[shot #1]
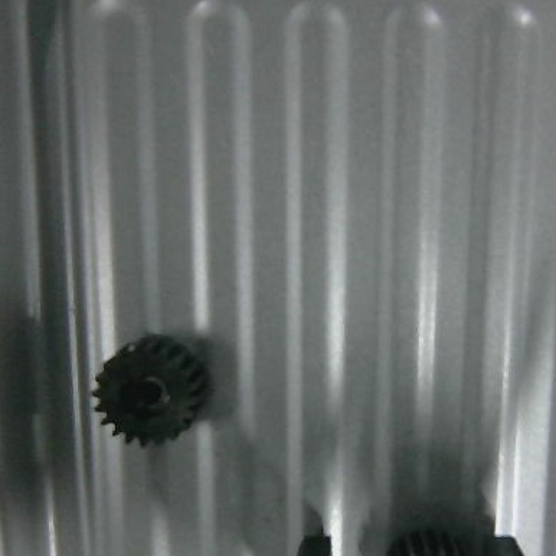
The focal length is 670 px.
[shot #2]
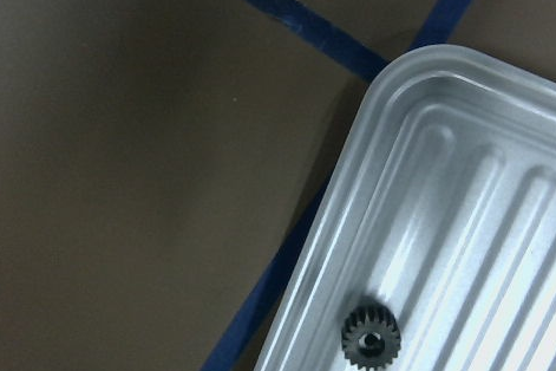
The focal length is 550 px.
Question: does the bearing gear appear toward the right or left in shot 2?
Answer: Right.

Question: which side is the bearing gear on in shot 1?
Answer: Left.

